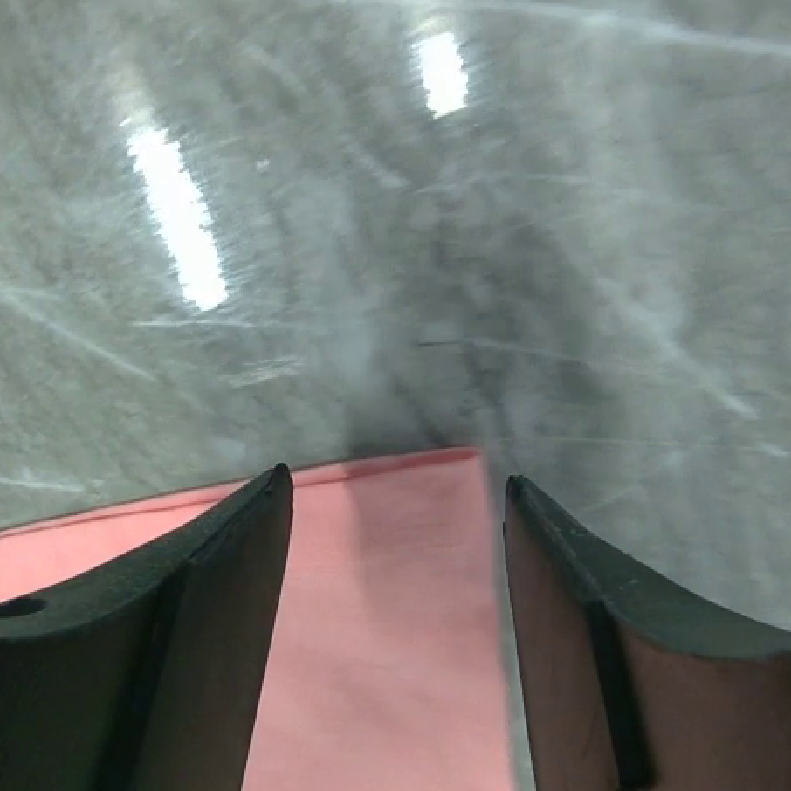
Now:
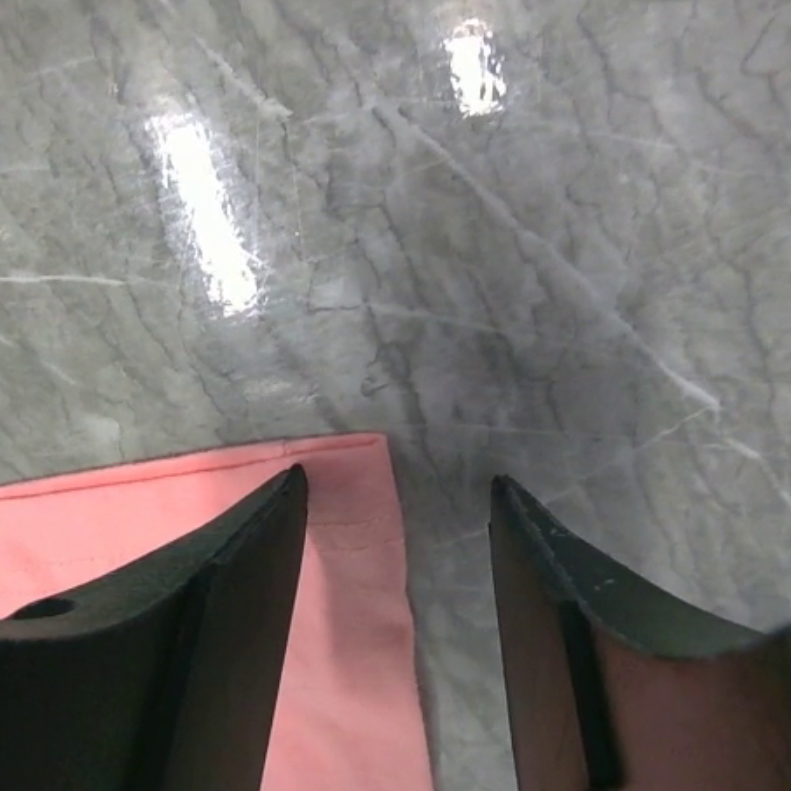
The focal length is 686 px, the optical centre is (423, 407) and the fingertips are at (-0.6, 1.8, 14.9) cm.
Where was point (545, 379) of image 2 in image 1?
[612, 398]
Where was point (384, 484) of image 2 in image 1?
[477, 490]
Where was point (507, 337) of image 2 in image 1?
[582, 364]
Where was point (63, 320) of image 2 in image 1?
[201, 357]
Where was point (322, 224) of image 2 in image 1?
[431, 274]
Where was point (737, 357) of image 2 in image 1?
[770, 375]
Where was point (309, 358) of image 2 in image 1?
[415, 385]
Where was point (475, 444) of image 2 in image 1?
[554, 452]
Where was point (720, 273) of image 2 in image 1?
[757, 309]
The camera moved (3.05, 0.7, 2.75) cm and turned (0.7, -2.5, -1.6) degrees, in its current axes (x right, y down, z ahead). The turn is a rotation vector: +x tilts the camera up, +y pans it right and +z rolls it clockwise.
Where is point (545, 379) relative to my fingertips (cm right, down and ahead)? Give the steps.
In image 1: (612, 398)
Lens distortion: small
Without the rotation = (612, 398) rotated by (-0.7, 2.5, 1.6) degrees = (645, 412)
Disparity in x = 645 - 545 = 100 px
Pixels from centre = 645 - 423 = 222 px
Depth = (focal length * move right - pixels from centre * move ahead) / disparity = (686 * 3.05 - 222 * 2.75) / 100 = (2092.3 - 610.5) / 100 = 1481.8 / 100 = 14.8 cm
Right of the camera = (x - centre x) * depth / focal length = (545 - 423) * 14.8 / 686 = 2.6 cm
Down from the camera = (y - centre y) * depth / focal length = (379 - 407) * 14.8 / 686 = -0.6 cm
From the fingertips = (right, down, depth) - fingertips = (2.6, -0.6, 14.8) - (-0.6, 1.8, 14.9) = (3.2, -2.4, -0.1) cm
Between the fingers? no
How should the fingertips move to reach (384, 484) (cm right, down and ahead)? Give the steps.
In image 1: (477, 490)
Lens distortion: small
Without the rotation = (477, 490) rotated by (-0.7, 2.5, 1.6) degrees = (505, 501)
Disparity in x = 505 - 384 = 121 px
Pixels from centre = 505 - 423 = 82 px
Depth = (focal length * move right - pixels from centre * move ahead) / disparity = (686 * 3.05 - 82 * 2.75) / 121 = (2092.3 - 225.5) / 121 = 1866.8 / 121 = 15.4 cm
Right of the camera = (x - centre x) * depth / focal length = (384 - 423) * 15.4 / 686 = -0.9 cm
Down from the camera = (y - centre y) * depth / focal length = (484 - 407) * 15.4 / 686 = 1.7 cm
From the fingertips = (right, down, depth) - fingertips = (-0.9, 1.7, 15.4) - (-0.6, 1.8, 14.9) = (-0.3, -0.1, 0.5) cm
Between the fingers? yes
